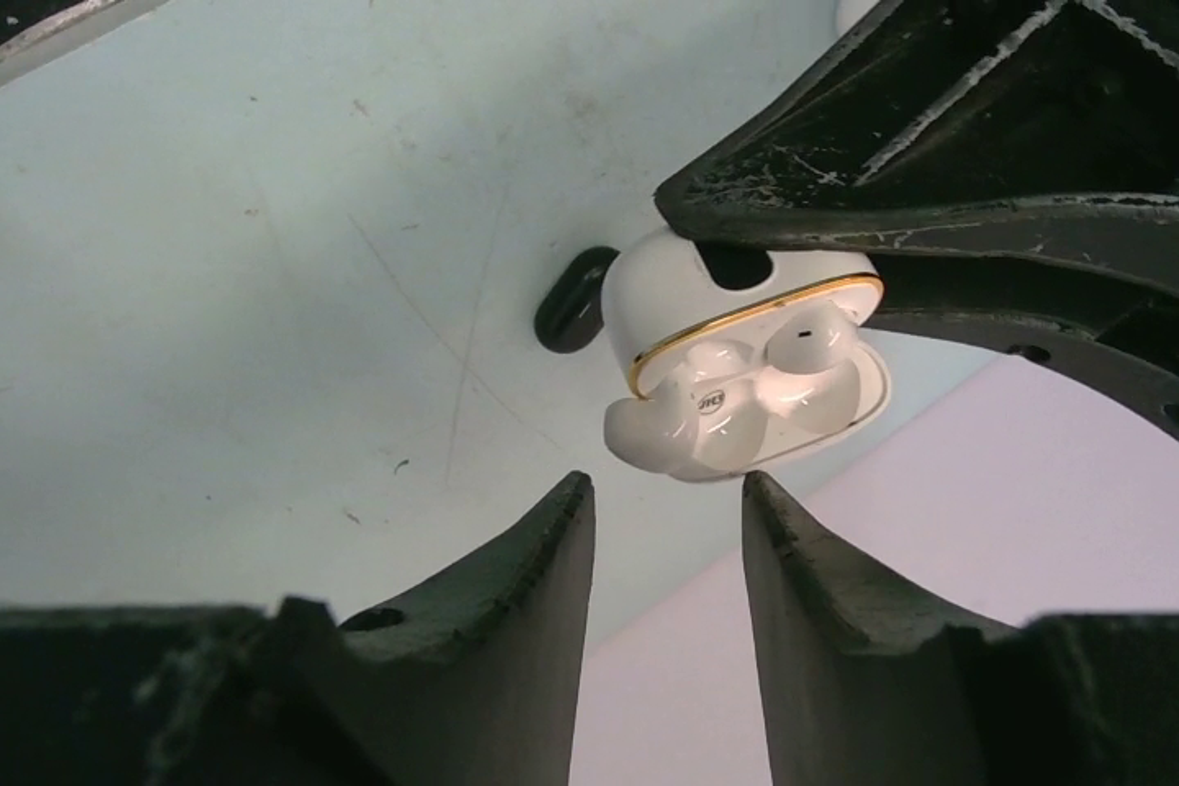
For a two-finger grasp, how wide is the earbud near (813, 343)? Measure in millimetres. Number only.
17
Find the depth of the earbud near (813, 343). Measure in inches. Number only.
5.3
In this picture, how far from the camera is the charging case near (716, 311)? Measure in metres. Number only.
0.129
